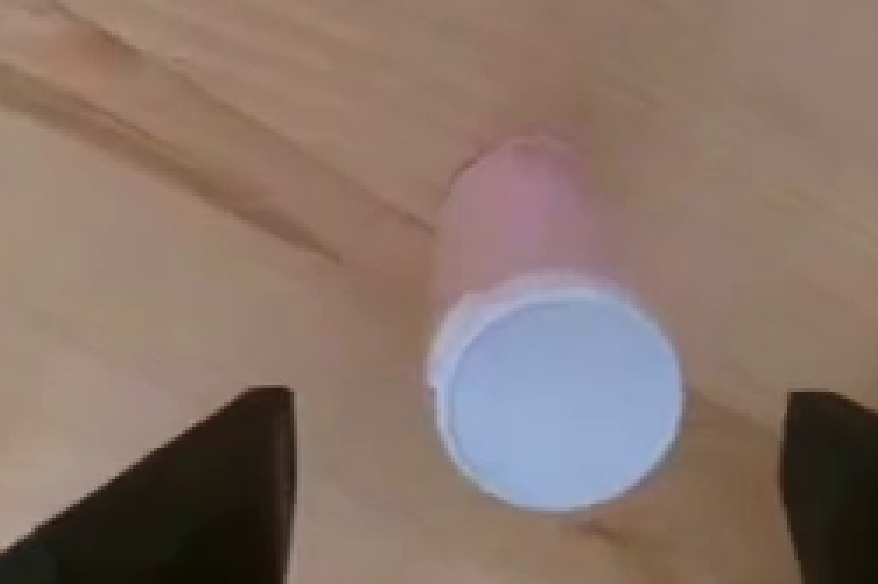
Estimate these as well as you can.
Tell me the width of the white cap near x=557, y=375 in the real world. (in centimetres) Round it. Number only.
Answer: 3
